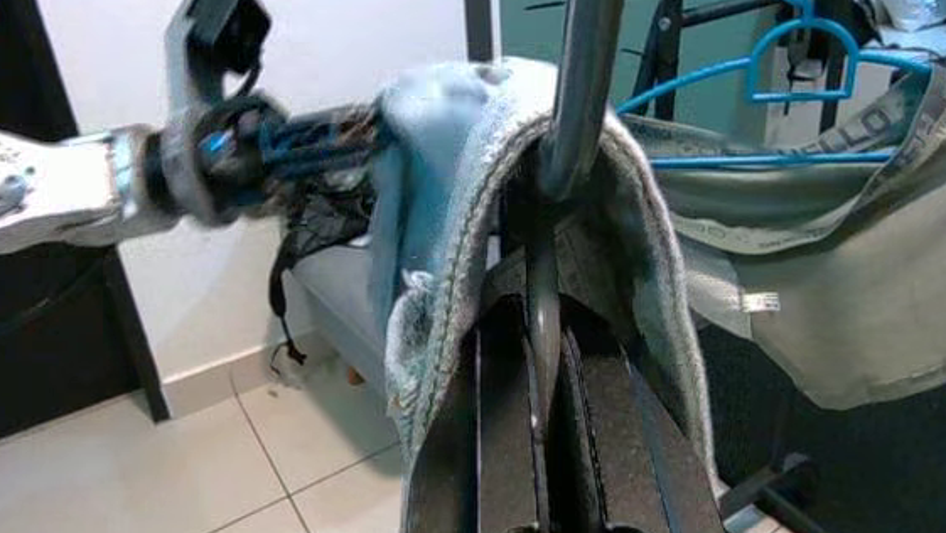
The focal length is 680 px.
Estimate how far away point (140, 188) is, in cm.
33.5
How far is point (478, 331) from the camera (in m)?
0.081
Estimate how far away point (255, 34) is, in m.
0.371
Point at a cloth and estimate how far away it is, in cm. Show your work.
Position in the image: (864, 272)
Endpoints: (828, 131), (922, 390)
Span in pixels = sqrt((922 - 828)^2 + (390 - 131)^2) = 276 px
Actual span ≈ 22.1 cm
Distance = focal length * actual span / span in pixels = 680 * 22.1 / 276 = 54.4 cm
